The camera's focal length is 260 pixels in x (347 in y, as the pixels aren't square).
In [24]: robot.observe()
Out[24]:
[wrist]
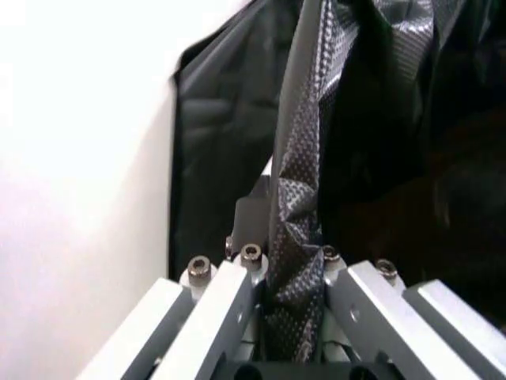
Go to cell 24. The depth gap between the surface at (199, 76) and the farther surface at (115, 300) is 72 millimetres.
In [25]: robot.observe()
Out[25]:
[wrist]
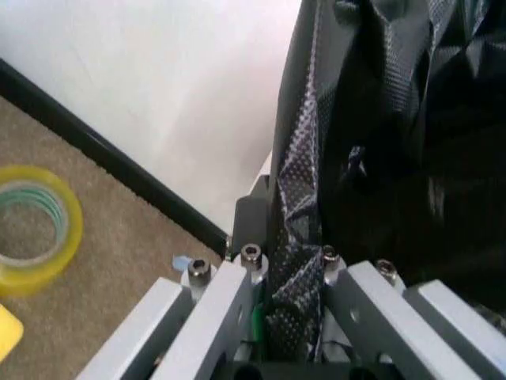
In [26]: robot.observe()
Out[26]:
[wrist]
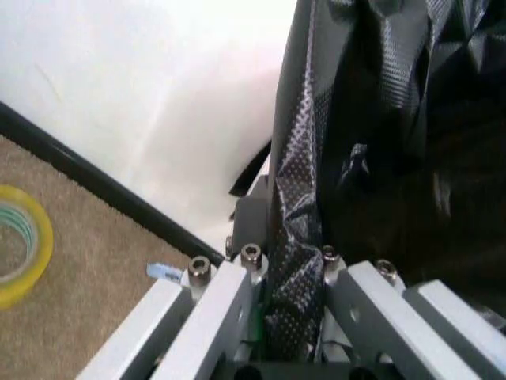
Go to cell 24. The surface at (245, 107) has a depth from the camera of 347 millimetres.
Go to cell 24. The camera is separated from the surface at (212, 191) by 336 millimetres.
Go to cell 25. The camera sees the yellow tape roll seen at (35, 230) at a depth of 353 millimetres.
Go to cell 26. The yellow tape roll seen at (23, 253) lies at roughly 367 millimetres from the camera.
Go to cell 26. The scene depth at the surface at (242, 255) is 95 millimetres.
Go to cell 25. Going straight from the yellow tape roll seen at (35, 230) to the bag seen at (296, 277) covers 415 millimetres.
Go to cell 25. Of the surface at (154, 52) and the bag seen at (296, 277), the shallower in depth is the bag seen at (296, 277).
